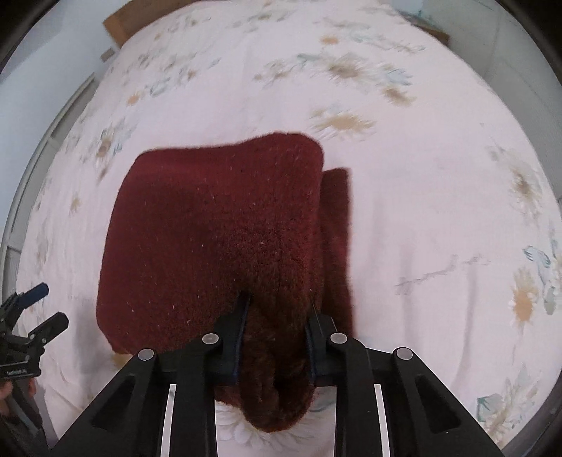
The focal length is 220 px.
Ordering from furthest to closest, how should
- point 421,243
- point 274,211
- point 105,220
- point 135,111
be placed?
point 135,111 → point 105,220 → point 421,243 → point 274,211

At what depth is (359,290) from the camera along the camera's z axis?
190 mm

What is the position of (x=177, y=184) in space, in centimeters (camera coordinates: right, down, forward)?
(-8.8, -4.9, 17.3)

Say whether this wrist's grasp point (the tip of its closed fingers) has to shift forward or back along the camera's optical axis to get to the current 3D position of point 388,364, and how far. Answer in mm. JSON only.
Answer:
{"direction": "back", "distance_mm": 66}

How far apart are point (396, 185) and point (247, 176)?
6.45 inches

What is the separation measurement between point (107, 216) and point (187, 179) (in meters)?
0.246

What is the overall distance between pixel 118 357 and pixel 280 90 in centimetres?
48.1

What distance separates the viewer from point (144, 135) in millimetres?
337

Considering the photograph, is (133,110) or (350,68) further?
(133,110)

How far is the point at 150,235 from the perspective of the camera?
0.541 feet

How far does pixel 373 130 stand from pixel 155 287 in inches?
11.72

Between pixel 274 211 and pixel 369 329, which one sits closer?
pixel 274 211

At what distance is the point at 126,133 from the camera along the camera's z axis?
365 millimetres

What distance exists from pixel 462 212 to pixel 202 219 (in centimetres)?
27.2

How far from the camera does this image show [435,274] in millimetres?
175

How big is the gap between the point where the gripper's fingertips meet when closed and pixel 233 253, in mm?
40

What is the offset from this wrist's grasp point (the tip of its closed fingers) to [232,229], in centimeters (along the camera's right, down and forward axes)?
(-3.0, -4.3, 0.7)

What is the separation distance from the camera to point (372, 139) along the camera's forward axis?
0.232 metres

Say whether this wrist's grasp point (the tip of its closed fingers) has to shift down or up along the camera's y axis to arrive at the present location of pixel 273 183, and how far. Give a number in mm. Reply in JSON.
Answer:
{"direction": "up", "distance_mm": 75}

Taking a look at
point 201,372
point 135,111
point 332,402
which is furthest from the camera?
point 135,111

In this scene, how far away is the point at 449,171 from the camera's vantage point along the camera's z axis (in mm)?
199

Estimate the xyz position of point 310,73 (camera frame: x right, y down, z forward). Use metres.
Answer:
(0.059, -0.298, 0.300)

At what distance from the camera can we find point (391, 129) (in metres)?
0.231

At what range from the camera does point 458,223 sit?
182 millimetres

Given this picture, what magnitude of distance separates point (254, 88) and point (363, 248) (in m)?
0.321

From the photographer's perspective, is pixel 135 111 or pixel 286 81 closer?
pixel 286 81

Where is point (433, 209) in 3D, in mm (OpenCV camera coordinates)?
(173, -34, 193)
